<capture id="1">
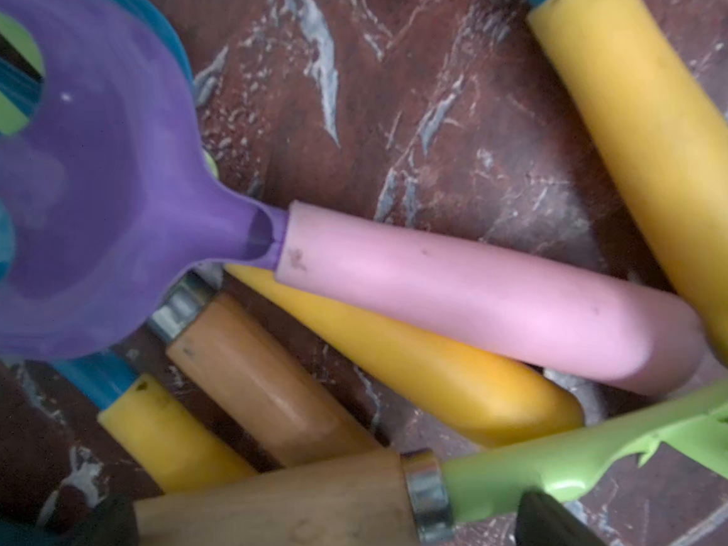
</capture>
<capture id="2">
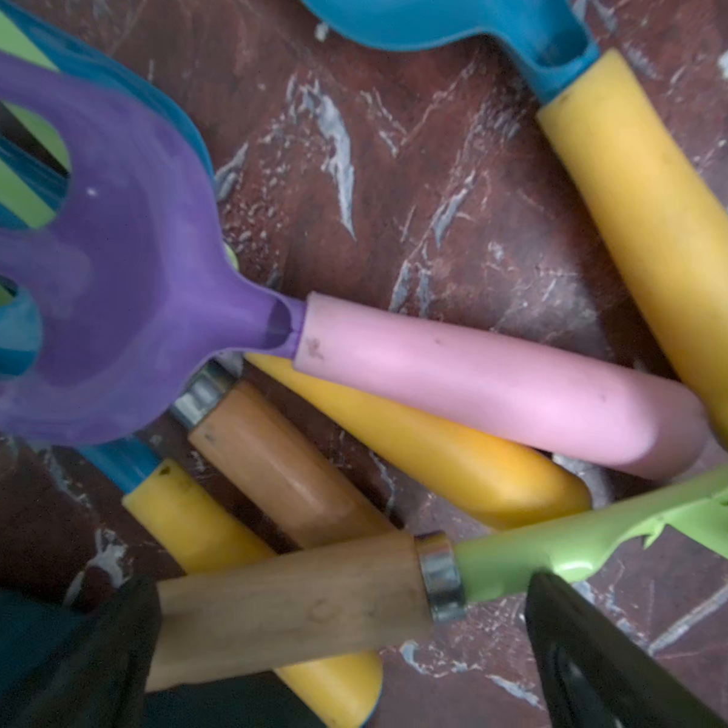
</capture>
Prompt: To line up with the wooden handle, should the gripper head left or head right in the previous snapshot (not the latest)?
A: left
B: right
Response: A: left

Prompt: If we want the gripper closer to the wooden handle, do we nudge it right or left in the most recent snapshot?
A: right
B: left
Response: B: left

